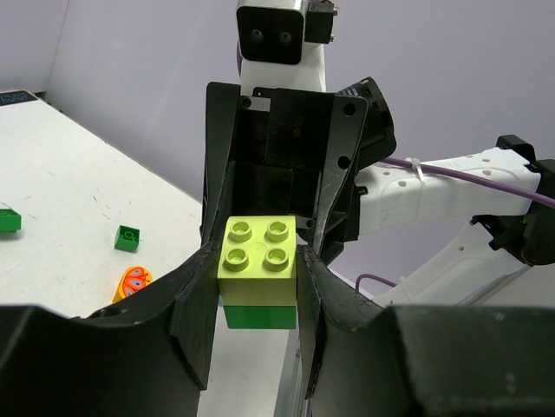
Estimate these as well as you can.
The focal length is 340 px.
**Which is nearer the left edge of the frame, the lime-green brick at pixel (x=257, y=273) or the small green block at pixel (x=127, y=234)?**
The small green block

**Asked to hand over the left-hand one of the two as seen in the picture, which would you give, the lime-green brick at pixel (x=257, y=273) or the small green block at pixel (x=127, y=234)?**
The small green block

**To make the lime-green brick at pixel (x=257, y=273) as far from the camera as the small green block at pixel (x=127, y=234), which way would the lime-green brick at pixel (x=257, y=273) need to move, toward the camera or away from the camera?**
Away from the camera

